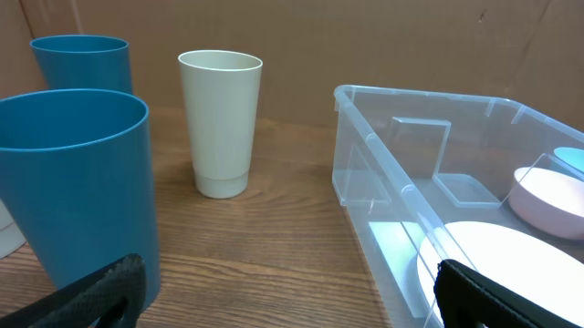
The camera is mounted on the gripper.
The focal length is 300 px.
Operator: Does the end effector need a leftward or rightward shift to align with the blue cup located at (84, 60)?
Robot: left
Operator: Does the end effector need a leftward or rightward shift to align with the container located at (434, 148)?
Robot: right
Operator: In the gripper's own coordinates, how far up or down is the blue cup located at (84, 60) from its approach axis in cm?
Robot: 3.7 up
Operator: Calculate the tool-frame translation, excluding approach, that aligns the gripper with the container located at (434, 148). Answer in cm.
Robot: 21.2 right, then 10.1 down
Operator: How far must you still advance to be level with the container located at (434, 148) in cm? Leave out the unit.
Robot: 33.7
